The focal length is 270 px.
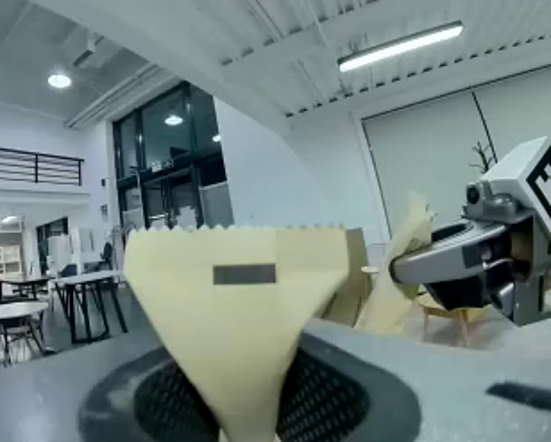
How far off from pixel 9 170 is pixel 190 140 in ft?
15.14

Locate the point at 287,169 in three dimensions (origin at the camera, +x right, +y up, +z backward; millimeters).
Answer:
(201, 847, -4375)

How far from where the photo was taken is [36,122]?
511.7 cm

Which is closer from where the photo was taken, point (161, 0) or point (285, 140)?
point (161, 0)

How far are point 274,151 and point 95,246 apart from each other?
5.52 meters

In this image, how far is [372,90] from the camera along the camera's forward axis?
3.69m

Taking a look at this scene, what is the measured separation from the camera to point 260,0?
1598 mm

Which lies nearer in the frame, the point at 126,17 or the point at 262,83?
the point at 126,17

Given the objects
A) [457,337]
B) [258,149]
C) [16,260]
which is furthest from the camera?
[16,260]

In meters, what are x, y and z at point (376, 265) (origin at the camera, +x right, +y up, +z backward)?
(1.482, -0.672, -3.953)

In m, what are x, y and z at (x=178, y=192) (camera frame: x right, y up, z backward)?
(-2.144, 0.605, -5.654)

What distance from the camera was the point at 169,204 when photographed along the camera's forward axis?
5726 millimetres

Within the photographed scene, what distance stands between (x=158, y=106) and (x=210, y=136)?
1.91 m

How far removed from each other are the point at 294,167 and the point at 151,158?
378.9 centimetres

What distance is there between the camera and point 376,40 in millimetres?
2408

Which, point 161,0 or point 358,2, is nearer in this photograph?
point 161,0

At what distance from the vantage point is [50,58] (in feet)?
14.46

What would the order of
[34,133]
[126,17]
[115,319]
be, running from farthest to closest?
[34,133]
[115,319]
[126,17]

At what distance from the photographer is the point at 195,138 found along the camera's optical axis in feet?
17.84

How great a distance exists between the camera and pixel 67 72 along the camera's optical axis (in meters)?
4.97

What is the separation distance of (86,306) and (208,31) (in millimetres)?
2876

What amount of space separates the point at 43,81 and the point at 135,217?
463.7cm

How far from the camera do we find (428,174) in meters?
3.79
